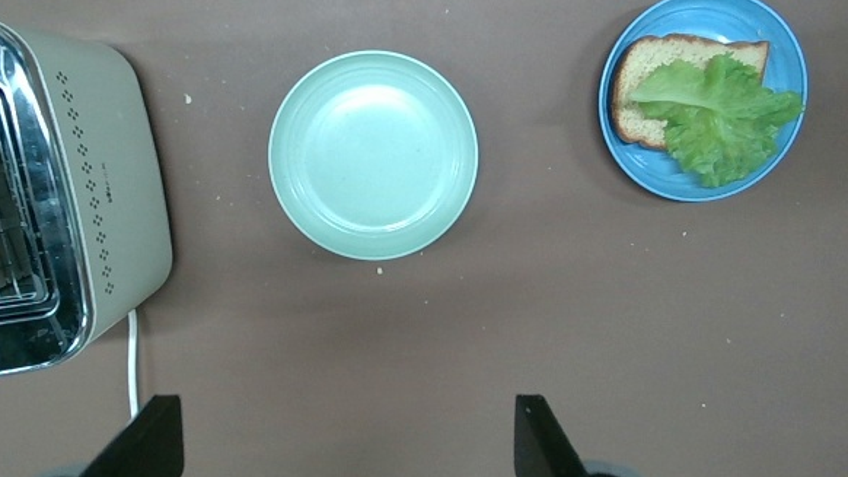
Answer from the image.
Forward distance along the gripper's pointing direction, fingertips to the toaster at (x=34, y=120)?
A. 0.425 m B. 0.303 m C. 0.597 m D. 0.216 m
D
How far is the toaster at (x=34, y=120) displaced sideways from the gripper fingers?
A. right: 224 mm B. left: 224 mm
B
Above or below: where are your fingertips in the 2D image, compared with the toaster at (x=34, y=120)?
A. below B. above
A
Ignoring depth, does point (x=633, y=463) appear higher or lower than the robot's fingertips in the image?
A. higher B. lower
B
